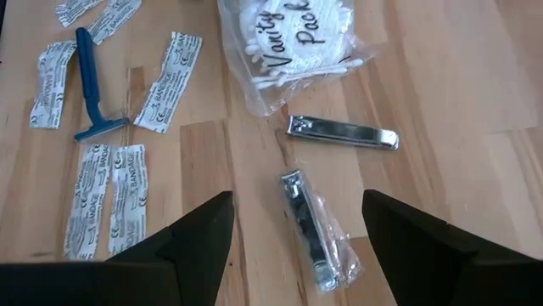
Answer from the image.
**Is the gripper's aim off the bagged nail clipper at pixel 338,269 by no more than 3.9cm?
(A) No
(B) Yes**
(A) No

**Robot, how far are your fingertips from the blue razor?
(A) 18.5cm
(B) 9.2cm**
(A) 18.5cm

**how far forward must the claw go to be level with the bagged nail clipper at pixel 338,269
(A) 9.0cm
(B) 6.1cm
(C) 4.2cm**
(C) 4.2cm

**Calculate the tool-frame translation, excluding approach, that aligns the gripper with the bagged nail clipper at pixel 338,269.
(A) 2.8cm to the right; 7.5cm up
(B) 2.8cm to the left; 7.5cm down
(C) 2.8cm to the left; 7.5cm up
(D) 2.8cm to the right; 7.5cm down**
(D) 2.8cm to the right; 7.5cm down

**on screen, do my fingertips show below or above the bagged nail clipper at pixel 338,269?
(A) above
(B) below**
(A) above

